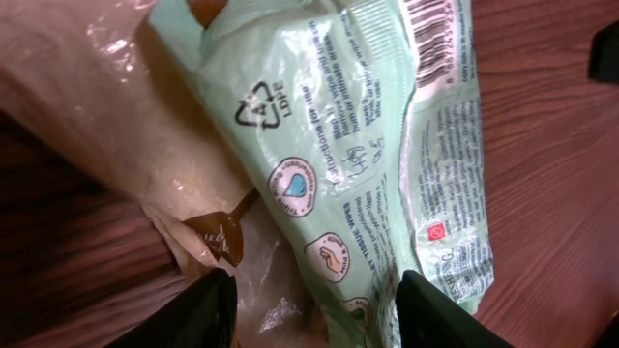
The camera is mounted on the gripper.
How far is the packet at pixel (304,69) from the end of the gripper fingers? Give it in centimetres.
6.4
